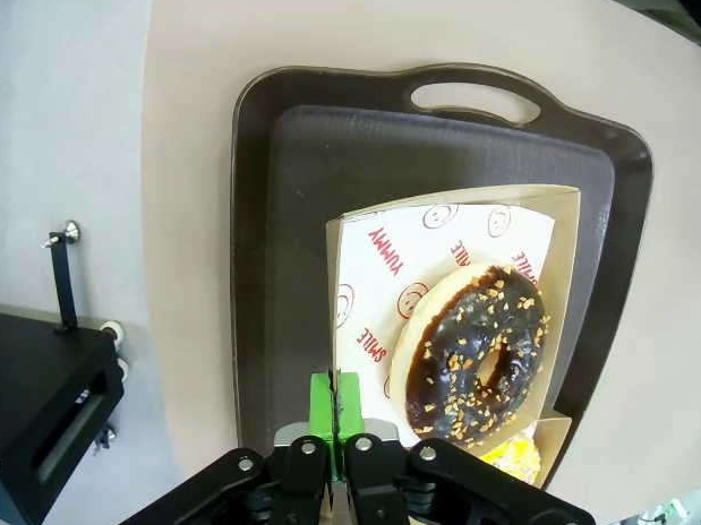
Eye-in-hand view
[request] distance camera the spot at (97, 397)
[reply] 41.9 inches.
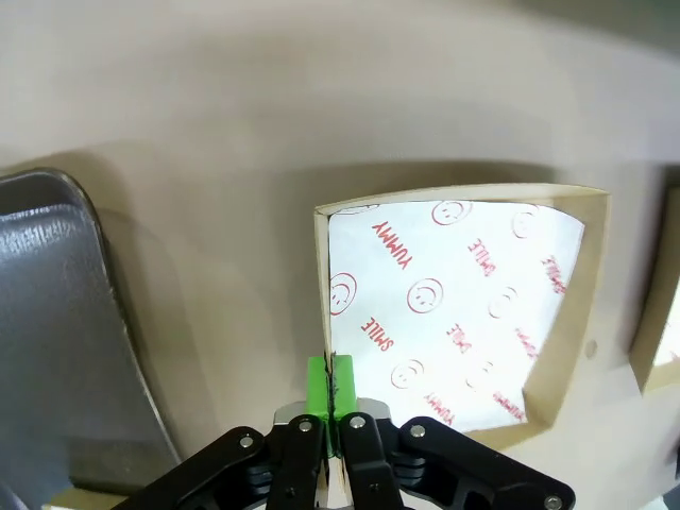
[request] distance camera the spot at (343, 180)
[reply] 6.2 inches.
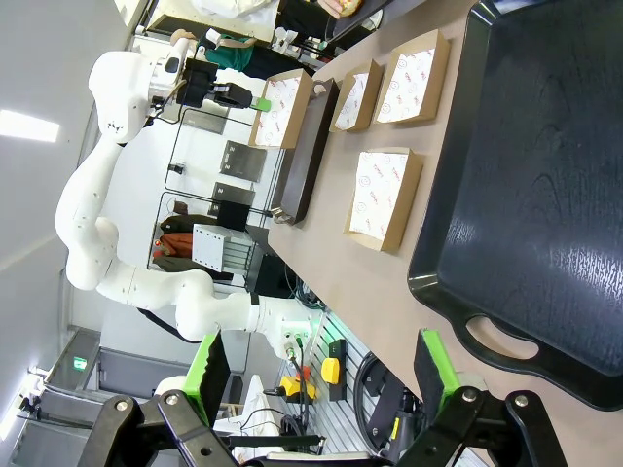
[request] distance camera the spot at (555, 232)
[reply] 9.8 inches.
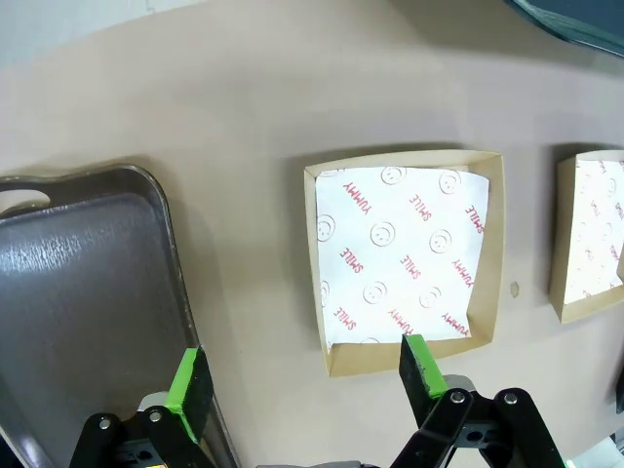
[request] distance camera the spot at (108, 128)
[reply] 8.2 inches.
